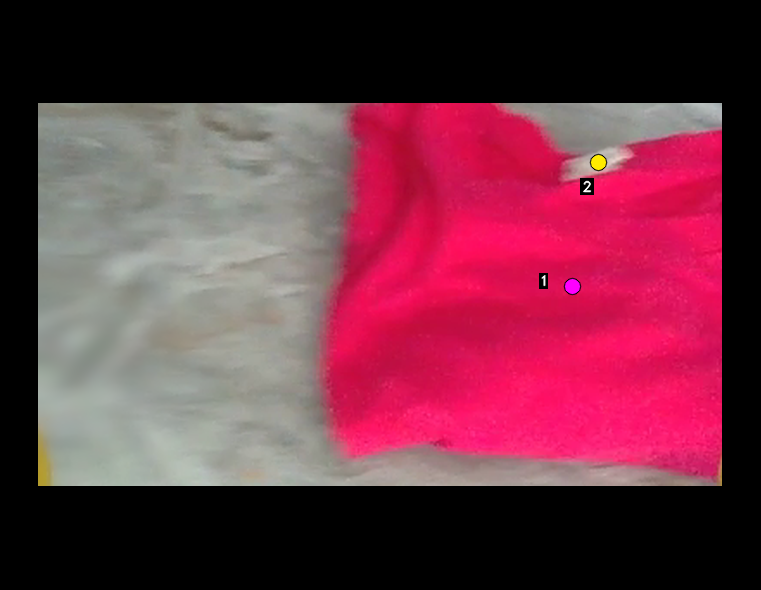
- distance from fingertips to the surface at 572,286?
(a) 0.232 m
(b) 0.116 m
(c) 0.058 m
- a
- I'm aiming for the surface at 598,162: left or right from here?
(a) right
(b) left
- a
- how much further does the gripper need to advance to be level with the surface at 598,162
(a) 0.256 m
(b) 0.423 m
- a
